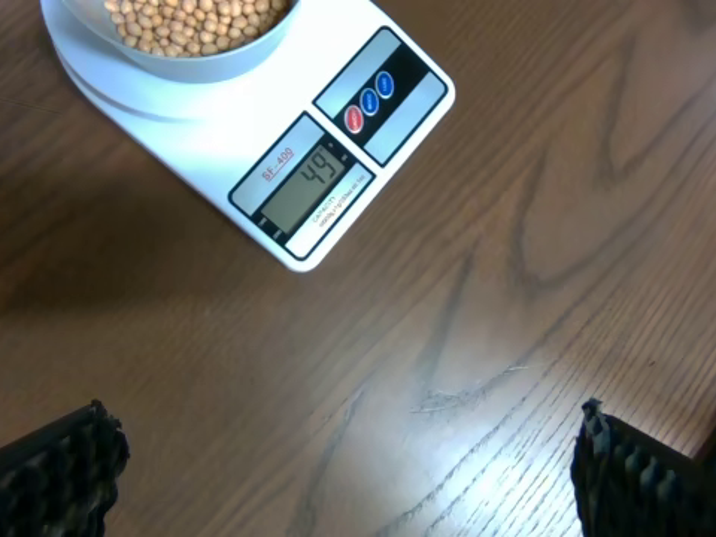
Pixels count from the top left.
<question>Verify: pixel (487, 64) has smaller depth from the camera than pixel (327, 230).</question>
<answer>no</answer>
<question>is pixel (190, 399) further away than 15 centimetres from cam</question>
<answer>yes</answer>
<question>Camera-to-pixel (231, 164) range? I need it in cm.</question>
<answer>26.4</answer>
<question>Does pixel (248, 355) lie beyond 44 centimetres of the camera?</question>
<answer>no</answer>
<question>how about pixel (130, 146), is it farther than 40 centimetres from the camera</question>
<answer>no</answer>
<question>What's the spatial distance between pixel (248, 355) and pixel (130, 146)? I need it in cm.</question>
<answer>13.9</answer>
